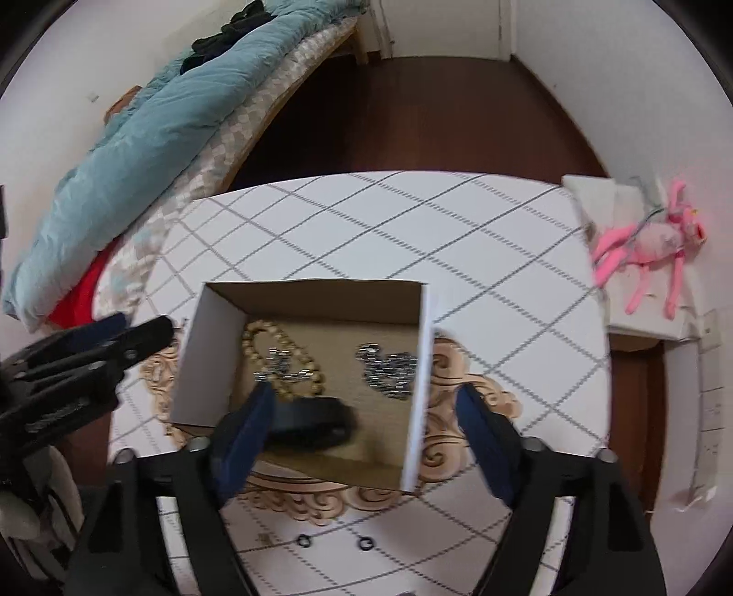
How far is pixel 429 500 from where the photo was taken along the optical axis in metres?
0.173

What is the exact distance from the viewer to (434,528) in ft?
0.533

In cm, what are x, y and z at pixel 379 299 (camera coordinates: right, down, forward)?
(1.0, -0.8, 18.9)

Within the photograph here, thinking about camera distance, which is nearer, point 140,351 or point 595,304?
point 140,351

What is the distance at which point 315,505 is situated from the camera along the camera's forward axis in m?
0.186

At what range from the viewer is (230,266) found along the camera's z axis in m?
0.295

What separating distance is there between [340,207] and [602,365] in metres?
0.303

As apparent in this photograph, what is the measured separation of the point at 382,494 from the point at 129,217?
0.528m

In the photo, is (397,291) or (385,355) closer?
(397,291)

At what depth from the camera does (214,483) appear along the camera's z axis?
0.065 metres

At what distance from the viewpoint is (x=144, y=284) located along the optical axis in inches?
13.74

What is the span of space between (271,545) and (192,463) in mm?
196

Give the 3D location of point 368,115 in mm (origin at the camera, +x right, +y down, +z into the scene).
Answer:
(19, -914, 1087)

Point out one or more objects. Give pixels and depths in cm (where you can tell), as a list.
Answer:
- silver chain [389, 371]
- beige bead necklace [284, 362]
- small cardboard box [316, 380]: 22.0 cm
- tabletop [412, 229]: 26.1 cm
- pink plush toy [650, 247]
- black band [316, 419]

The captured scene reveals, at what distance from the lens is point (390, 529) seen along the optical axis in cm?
16.9

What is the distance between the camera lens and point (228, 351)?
0.769 ft

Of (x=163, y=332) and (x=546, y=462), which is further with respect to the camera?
(x=163, y=332)

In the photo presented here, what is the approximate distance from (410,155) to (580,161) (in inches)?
28.83
